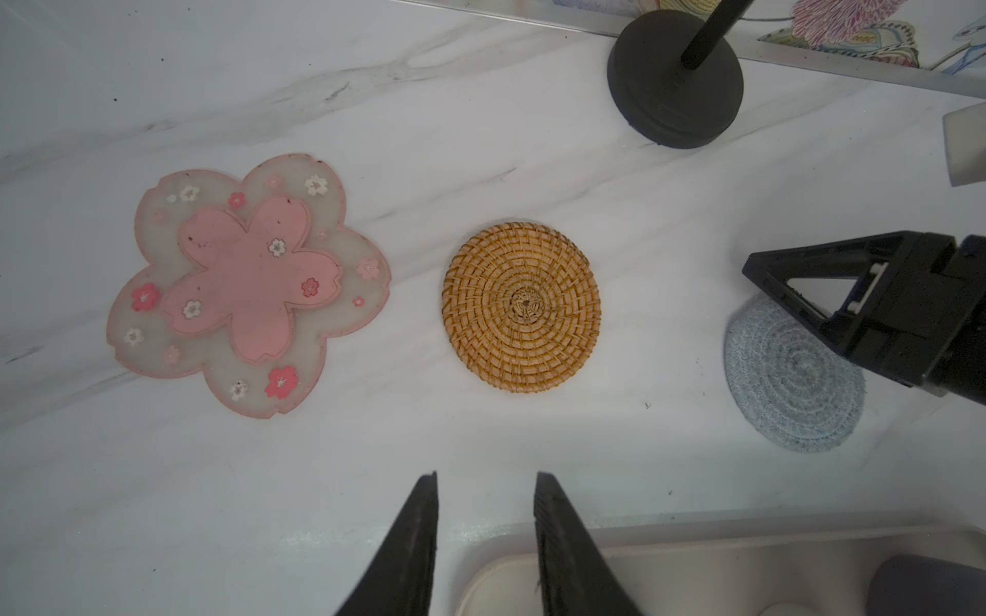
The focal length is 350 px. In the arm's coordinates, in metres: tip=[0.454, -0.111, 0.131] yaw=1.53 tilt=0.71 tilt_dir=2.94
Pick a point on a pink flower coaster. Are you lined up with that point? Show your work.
Pink flower coaster: pixel (262, 281)
Where the gripper would land if lowered vertically: (457, 437)
Error right in the picture ≈ -0.121 m
Error up in the picture ≈ 0.088 m
Picture right, in the arm's axes = (cos(yaw), sin(yaw)) = (cos(1.53), sin(1.53)) = (0.041, 0.999)
Picture up, in the arm's axes = (-sin(yaw), cos(yaw)) = (-0.999, 0.041)
Move = error right * picture right + error up * picture up = -0.121 * (0.041, 0.999) + 0.088 * (-0.999, 0.041) = (-0.093, -0.117) m
Target = tip + move = (0.454, -0.111) + (-0.093, -0.117) = (0.361, -0.228) m
Length of the move = sqrt((-0.093)^2 + (-0.117)^2) = 0.149 m
Lined up (within 0.02 m)? 0.149 >= 0.02, so no
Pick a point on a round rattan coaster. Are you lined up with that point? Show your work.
Round rattan coaster: pixel (522, 313)
Where the gripper would land if lowered vertically: (457, 437)
Error right in the picture ≈ 0.042 m
Error up in the picture ≈ 0.073 m
Picture right, in the arm's axes = (cos(yaw), sin(yaw)) = (cos(1.53), sin(1.53)) = (0.041, 0.999)
Picture up, in the arm's axes = (-sin(yaw), cos(yaw)) = (-0.999, 0.041)
Move = error right * picture right + error up * picture up = 0.042 * (0.041, 0.999) + 0.073 * (-0.999, 0.041) = (-0.071, 0.045) m
Target = tip + move = (0.454, -0.111) + (-0.071, 0.045) = (0.383, -0.066) m
Length of the move = sqrt((-0.071)^2 + 0.045^2) = 0.084 m
Lined up (within 0.02 m)? 0.084 >= 0.02, so no
